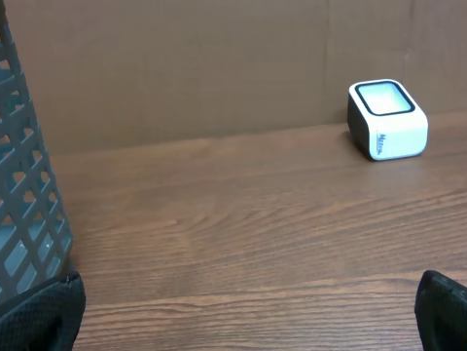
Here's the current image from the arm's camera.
- hand lateral shift for the grey basket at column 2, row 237: 0.176 metres to the left
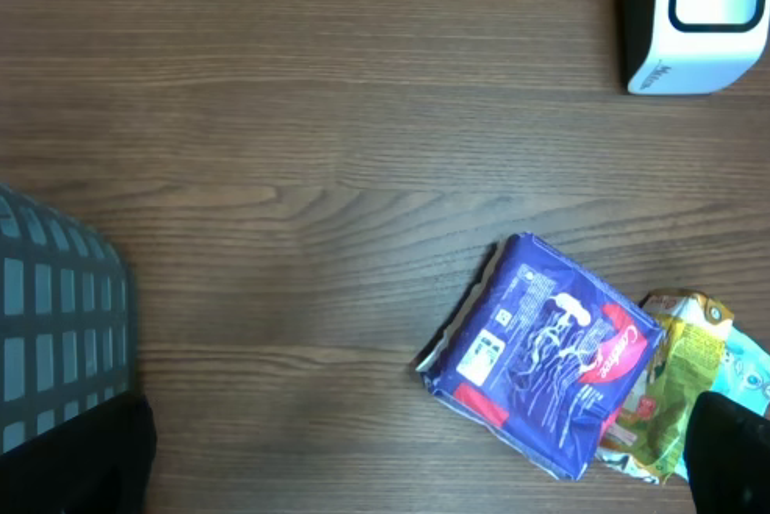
- hand lateral shift for the purple packet: 0.083 metres to the right
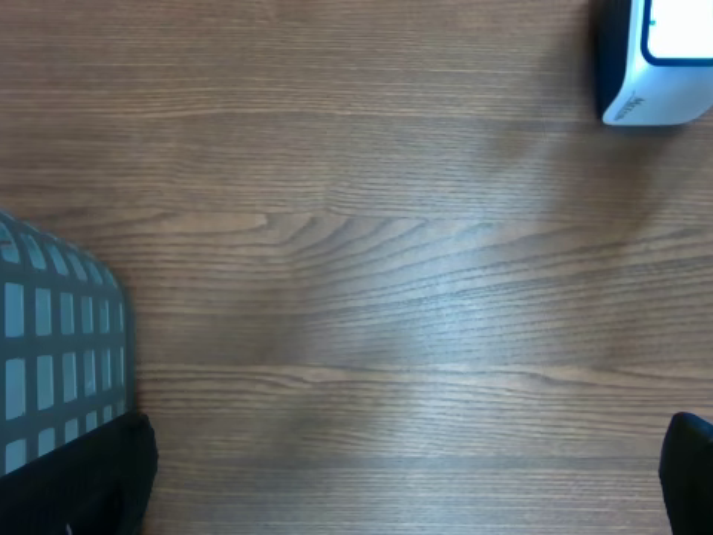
- hand lateral shift for the grey basket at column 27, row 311: 0.180 metres to the left
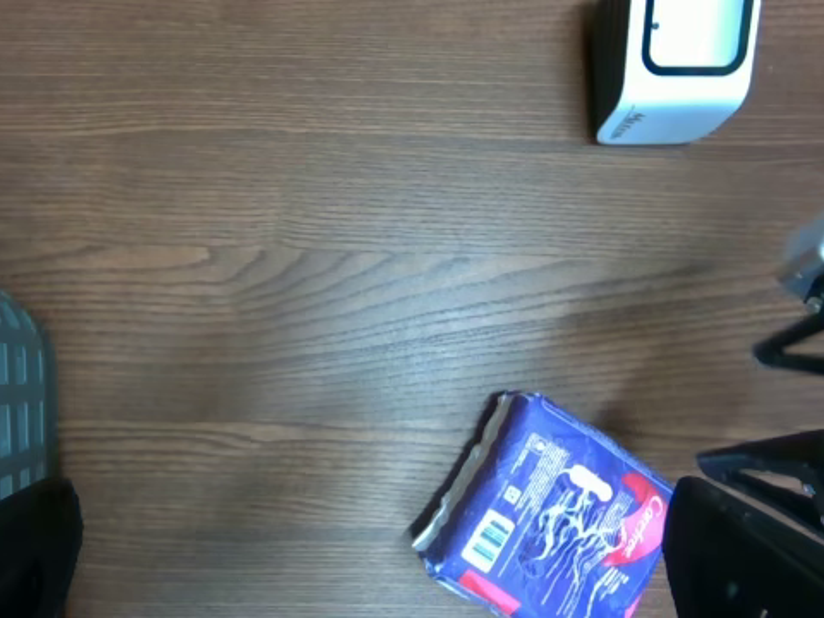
- hand lateral shift for the purple packet: 0.105 metres to the right
